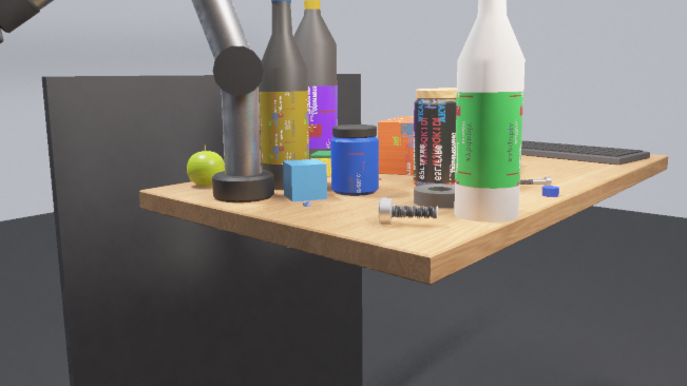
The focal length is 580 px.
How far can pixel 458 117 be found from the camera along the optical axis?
69.1cm

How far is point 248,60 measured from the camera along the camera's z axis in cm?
77.0

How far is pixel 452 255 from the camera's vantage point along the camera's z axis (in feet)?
1.94

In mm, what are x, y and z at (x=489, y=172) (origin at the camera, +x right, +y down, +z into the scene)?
(167, -24, 673)

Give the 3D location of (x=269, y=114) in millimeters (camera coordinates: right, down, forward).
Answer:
(-112, -119, 872)

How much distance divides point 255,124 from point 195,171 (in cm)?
15.4

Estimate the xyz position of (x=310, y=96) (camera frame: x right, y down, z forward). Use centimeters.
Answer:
(-6.0, -17.7, 105.5)

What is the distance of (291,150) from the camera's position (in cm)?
88.0

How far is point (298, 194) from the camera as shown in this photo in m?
0.81

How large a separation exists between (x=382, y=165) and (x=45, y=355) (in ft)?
6.57

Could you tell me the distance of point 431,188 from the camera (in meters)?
0.80

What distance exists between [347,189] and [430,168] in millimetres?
131

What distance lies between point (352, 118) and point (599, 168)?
2.641 feet

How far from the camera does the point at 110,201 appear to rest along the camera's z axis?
117.3 cm

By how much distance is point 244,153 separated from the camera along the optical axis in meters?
0.80

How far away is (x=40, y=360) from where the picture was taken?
7.671 feet
